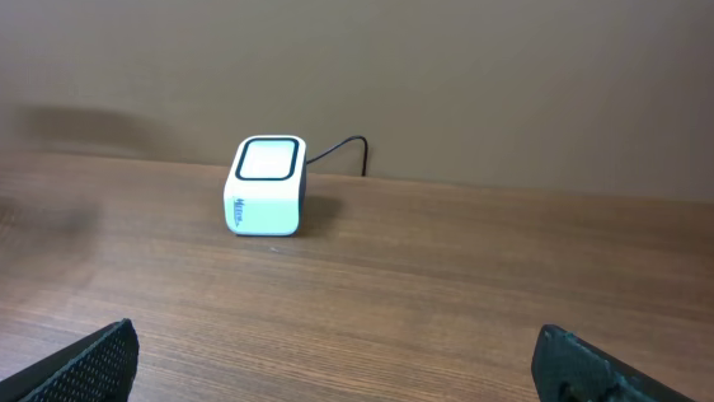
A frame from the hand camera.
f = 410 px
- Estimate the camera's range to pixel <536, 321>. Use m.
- In camera coordinates, pixel <536, 321> has a depth of 0.370 metres.
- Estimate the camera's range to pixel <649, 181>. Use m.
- In camera coordinates, pixel <649, 181> has a depth of 0.577 metres.
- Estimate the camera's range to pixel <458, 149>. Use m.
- In camera coordinates, pixel <458, 149> has a depth of 0.608 metres.
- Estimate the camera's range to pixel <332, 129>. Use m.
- In camera coordinates, pixel <332, 129> has a depth of 0.632 metres.
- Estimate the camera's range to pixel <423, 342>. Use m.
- In camera coordinates, pixel <423, 342> has a depth of 0.344 metres.
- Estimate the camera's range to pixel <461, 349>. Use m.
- In camera coordinates, pixel <461, 349> has a depth of 0.340 metres.
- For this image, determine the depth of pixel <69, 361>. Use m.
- From the viewpoint of this photo, pixel <69, 361> is 0.070 metres away.
